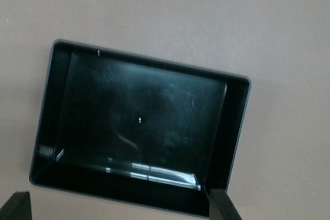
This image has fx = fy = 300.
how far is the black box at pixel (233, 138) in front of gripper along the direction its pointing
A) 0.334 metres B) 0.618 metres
A)
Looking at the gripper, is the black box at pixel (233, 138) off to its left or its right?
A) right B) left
A)
